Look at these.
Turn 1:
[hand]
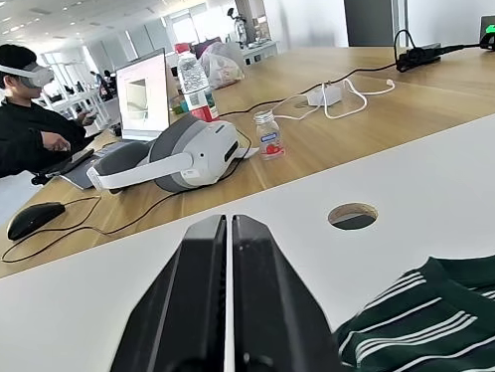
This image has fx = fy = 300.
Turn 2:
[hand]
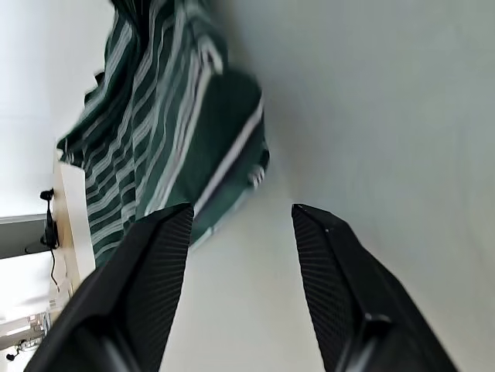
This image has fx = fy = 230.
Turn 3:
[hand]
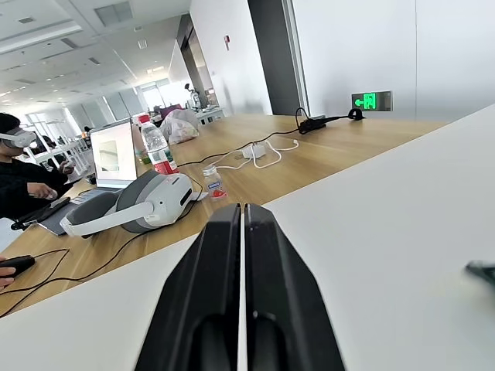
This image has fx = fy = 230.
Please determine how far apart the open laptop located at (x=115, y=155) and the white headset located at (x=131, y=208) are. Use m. 0.465 m
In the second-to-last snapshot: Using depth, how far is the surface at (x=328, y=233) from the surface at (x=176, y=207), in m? 0.055 m
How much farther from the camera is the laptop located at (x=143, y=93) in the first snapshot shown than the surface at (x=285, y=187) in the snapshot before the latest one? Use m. 0.735 m
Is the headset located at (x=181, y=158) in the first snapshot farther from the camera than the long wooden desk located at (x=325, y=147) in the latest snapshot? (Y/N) N
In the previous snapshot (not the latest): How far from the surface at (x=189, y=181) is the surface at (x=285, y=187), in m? 0.050 m
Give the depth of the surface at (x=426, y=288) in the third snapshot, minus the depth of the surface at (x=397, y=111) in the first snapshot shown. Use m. -0.313 m
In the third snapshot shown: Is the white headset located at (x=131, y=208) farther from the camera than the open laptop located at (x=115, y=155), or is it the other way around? the open laptop
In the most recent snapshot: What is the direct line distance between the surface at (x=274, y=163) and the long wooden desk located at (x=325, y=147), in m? 0.152 m
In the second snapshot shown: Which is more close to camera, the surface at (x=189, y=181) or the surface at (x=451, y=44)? the surface at (x=451, y=44)
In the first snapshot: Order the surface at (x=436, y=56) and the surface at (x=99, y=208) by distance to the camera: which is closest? the surface at (x=99, y=208)
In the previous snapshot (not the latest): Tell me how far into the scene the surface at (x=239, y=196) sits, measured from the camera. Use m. 0.122 m
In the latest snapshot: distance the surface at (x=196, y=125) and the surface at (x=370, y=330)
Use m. 1.563 m
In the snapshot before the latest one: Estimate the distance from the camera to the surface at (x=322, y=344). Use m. 0.068 m
